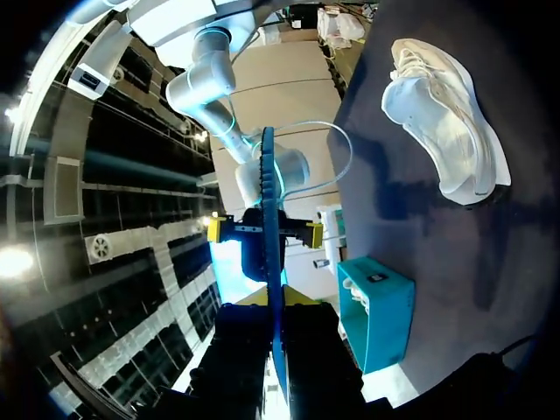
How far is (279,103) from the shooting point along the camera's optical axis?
2083mm

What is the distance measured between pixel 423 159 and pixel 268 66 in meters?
2.662

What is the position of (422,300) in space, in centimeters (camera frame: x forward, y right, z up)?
(31.4, 35.2, -21.1)

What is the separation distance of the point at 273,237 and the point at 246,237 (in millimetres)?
184

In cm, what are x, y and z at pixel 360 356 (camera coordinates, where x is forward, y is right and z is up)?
(44.4, 27.7, -48.3)

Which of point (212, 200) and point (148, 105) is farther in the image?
point (212, 200)

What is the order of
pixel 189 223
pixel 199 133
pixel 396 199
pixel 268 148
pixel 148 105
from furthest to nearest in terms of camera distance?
pixel 199 133 → pixel 189 223 → pixel 148 105 → pixel 396 199 → pixel 268 148

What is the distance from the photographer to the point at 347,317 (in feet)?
2.245

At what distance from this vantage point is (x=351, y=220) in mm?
868

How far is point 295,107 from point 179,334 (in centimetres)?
647.8

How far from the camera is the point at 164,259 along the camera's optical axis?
15.006 feet

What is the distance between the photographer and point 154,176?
14.776 feet

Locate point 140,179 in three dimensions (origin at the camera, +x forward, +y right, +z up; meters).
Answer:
(4.007, -3.806, 0.949)

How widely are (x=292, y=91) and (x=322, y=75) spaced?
0.536m

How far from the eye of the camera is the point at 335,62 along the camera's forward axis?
1876mm

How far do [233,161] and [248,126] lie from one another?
489 millimetres

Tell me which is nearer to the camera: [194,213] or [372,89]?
[372,89]

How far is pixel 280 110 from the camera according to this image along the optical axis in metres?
2.094

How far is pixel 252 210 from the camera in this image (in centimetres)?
27.9

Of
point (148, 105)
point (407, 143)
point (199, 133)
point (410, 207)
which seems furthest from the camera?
point (199, 133)

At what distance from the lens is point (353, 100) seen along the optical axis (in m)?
0.521

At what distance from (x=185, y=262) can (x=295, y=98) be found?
5629 millimetres
